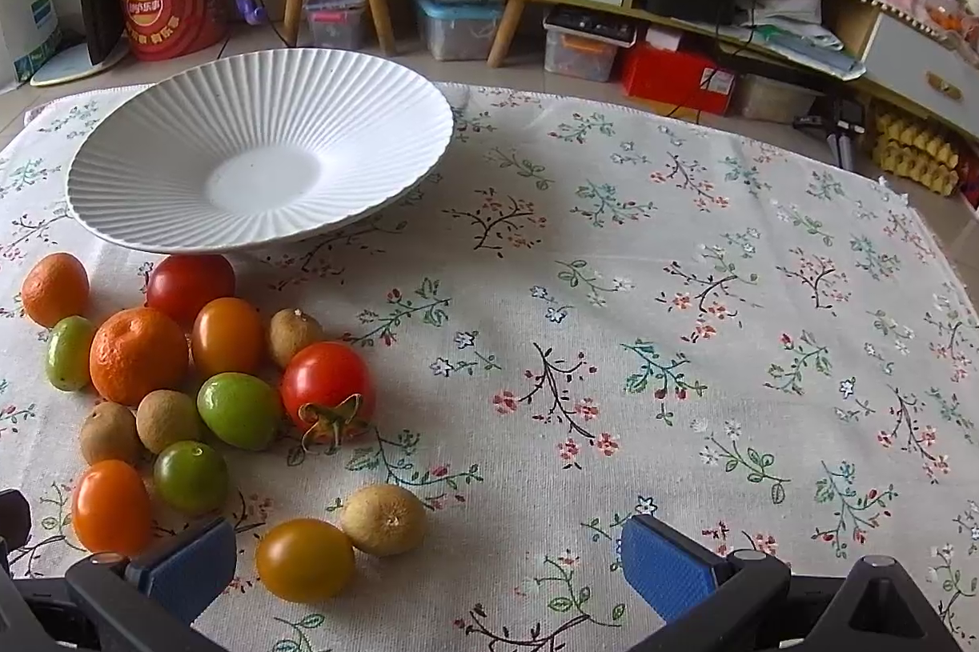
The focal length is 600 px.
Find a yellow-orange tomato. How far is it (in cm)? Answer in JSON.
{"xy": [306, 555], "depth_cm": 17.3}
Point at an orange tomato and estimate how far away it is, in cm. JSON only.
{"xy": [110, 497], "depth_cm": 17.9}
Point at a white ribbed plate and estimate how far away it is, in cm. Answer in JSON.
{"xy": [288, 143], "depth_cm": 32.6}
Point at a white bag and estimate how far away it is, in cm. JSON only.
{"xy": [3, 31], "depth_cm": 96.8}
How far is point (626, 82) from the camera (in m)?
1.058
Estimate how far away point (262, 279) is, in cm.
26.5
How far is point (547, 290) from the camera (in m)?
0.267
